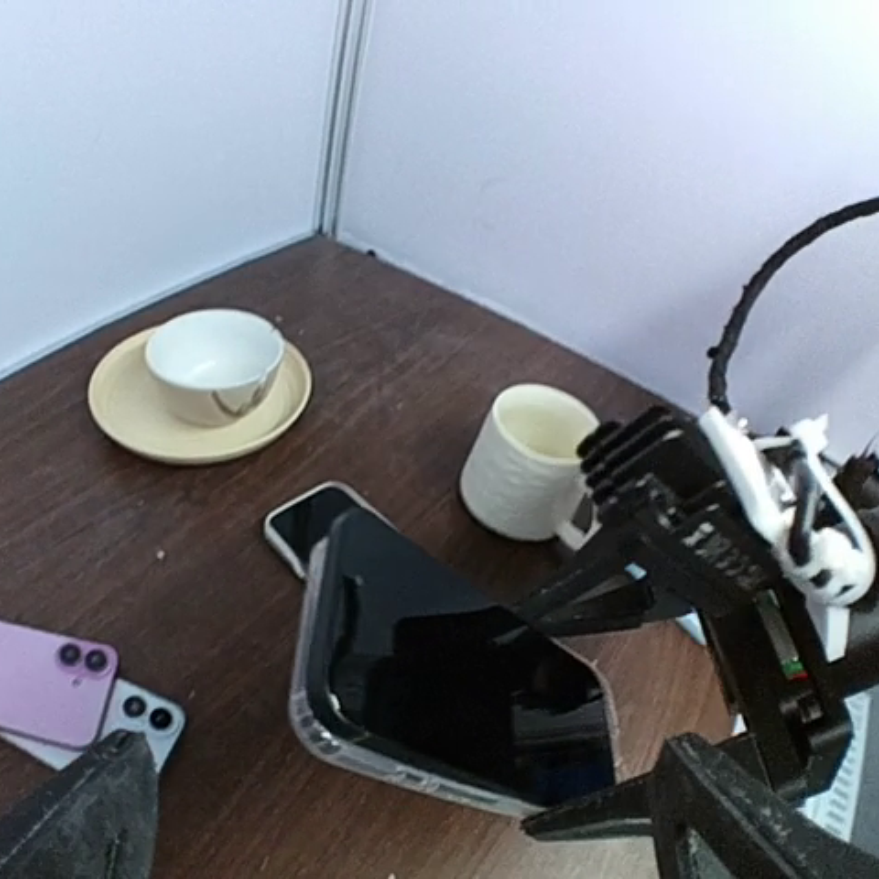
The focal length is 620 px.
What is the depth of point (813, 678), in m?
0.15
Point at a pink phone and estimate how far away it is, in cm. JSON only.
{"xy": [8, 663], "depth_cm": 31.5}
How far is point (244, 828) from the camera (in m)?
0.29
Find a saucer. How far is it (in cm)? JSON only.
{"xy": [127, 407], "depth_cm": 50.4}
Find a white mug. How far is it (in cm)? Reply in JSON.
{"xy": [531, 458], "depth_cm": 43.1}
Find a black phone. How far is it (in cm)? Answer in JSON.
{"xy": [455, 678], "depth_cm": 17.5}
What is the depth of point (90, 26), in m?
0.43
